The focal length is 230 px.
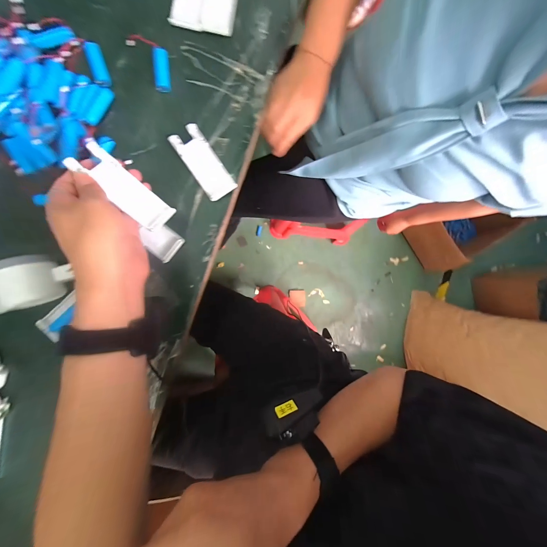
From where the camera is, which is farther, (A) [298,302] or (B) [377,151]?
(A) [298,302]

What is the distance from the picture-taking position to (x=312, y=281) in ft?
3.768

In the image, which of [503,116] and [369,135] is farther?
[369,135]

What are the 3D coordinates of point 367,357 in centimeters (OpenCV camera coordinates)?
(48.1, 43.0, 117.9)

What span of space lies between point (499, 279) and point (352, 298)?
2.336 feet

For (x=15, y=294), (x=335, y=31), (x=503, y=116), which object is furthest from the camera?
(x=335, y=31)

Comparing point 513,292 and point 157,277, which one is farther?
point 513,292

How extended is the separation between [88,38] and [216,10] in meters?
0.178

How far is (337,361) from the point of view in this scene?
1.518 feet

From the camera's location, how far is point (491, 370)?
0.900m

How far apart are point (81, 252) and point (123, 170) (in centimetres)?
12.3

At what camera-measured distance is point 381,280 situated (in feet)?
3.868

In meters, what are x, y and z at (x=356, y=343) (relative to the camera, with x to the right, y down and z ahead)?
(0.424, 0.358, 1.178)

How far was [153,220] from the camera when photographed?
27.3 centimetres

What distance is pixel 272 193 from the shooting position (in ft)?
1.732

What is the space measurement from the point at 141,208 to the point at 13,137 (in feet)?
0.724

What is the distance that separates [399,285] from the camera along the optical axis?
47.48 inches

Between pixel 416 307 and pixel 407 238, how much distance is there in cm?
36.5

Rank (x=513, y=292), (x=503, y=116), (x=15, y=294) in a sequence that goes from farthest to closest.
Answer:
(x=513, y=292) > (x=15, y=294) > (x=503, y=116)

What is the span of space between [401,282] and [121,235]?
1.290 metres

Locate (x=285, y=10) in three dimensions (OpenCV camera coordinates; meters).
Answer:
(0.017, -0.384, 0.337)

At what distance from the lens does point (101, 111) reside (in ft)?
1.026

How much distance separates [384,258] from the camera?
118.5 cm
